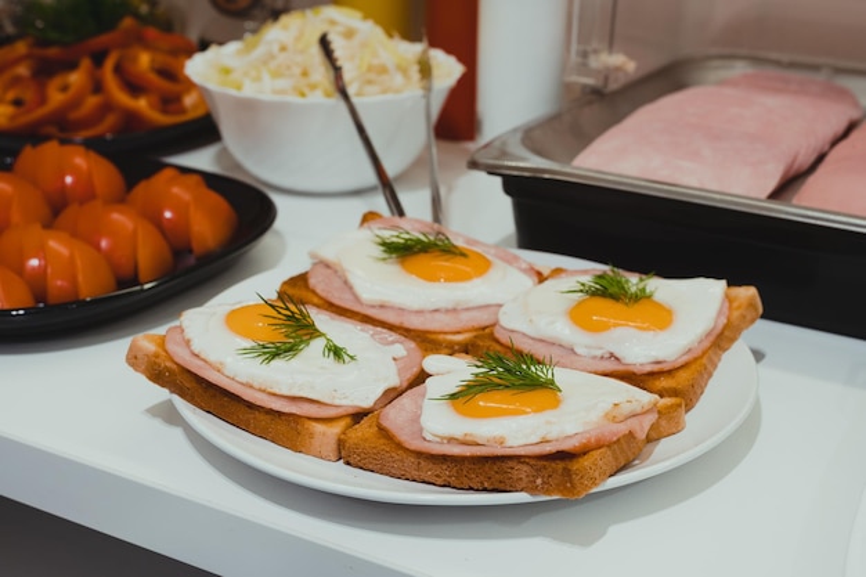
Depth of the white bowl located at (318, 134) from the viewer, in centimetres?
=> About 95.4 cm from the camera.
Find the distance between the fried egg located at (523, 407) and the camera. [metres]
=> The fried egg located at (523, 407) sits about 0.616 m away.
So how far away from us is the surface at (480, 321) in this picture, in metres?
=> About 0.722 m.
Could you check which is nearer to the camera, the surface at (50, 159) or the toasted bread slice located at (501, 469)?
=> The toasted bread slice located at (501, 469), I think.
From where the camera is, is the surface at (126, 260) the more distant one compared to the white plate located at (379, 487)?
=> yes
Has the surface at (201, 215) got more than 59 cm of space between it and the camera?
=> yes
